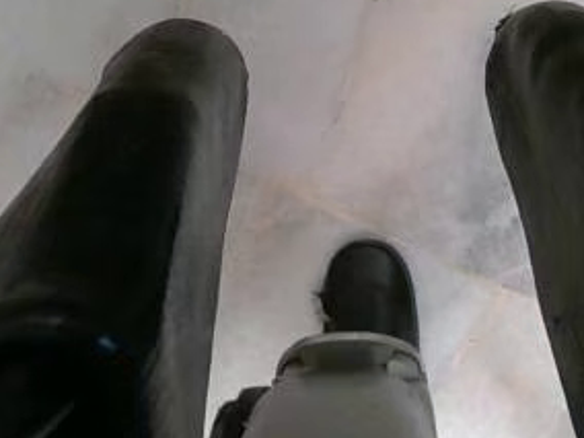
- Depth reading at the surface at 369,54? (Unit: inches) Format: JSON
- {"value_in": 24.3}
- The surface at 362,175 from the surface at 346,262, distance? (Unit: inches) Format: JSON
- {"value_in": 2.6}
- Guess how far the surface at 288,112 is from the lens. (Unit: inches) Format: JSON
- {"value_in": 24.9}
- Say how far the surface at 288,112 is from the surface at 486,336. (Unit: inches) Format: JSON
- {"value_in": 8.9}
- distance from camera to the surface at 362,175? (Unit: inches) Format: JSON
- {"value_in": 24.7}
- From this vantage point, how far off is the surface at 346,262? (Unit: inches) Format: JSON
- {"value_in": 24.9}
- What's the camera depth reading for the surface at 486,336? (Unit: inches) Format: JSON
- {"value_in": 24.7}
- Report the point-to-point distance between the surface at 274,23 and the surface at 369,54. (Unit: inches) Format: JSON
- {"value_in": 3.0}
